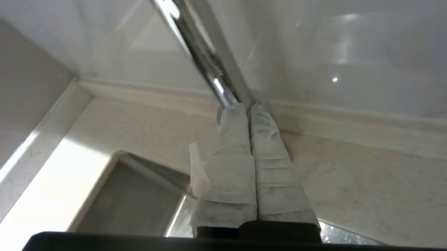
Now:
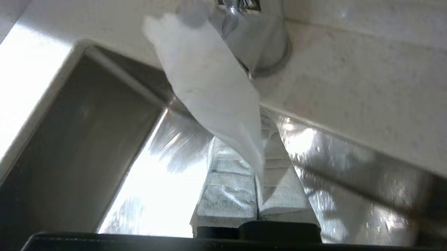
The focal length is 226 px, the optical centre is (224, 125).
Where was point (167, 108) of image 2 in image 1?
[185, 195]
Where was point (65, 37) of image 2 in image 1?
[104, 149]
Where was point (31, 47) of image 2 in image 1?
[76, 158]
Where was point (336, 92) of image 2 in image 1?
[333, 192]
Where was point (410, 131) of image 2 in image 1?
[401, 225]
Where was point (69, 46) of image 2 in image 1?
[107, 157]
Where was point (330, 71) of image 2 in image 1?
[325, 174]
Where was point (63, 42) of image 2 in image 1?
[102, 154]
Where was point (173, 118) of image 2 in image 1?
[191, 203]
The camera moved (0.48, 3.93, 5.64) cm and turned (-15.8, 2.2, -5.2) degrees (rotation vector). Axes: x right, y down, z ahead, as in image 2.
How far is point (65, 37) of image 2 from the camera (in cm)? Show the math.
Same point in image 1: (104, 149)
Lens distortion: small
Corrected for the turn = (104, 149) rotated by (15.8, -2.2, 5.2) degrees = (92, 74)
Parallax in y = 74 - 37 = 37 px
Pixels from centre = 74 - 125 = -51 px
Depth = (focal length * move down - pixels from centre * move ahead) / parallax = (226 * 3.93 - (-51) * 5.64) / 37 = (888.18 - (-287.64)) / 37 = 1175.82 / 37 = 31.8 cm
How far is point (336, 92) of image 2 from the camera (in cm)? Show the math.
Same point in image 1: (333, 192)
Lens distortion: small
Corrected for the turn = (333, 192) rotated by (15.8, -2.2, 5.2) degrees = (314, 136)
Parallax in y = 136 - 92 = 44 px
Pixels from centre = 136 - 125 = 11 px
Depth = (focal length * move down - pixels from centre * move ahead) / parallax = (226 * 3.93 - 11 * 5.64) / 44 = (888.18 - 62.04) / 44 = 826.14 / 44 = 18.8 cm
